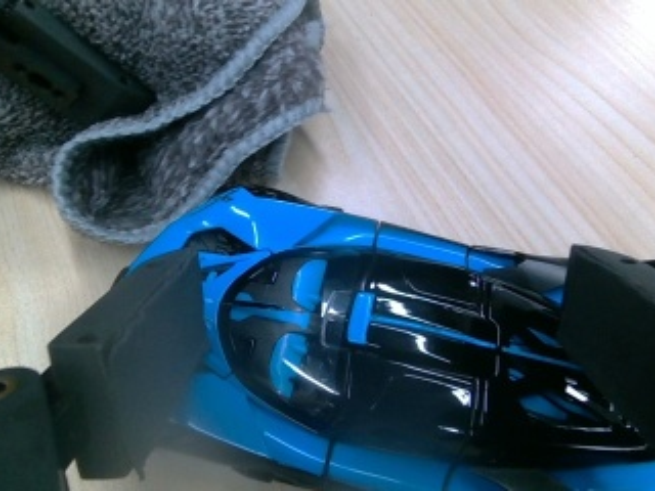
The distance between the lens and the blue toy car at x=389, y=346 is 93 millimeters.
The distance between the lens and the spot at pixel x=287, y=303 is 103 millimeters.
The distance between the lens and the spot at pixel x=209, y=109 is 126 millimeters.
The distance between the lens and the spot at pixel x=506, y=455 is 88 millimeters.
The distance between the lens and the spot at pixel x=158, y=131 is 134 millimeters.
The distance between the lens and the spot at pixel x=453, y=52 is 187 millimeters.
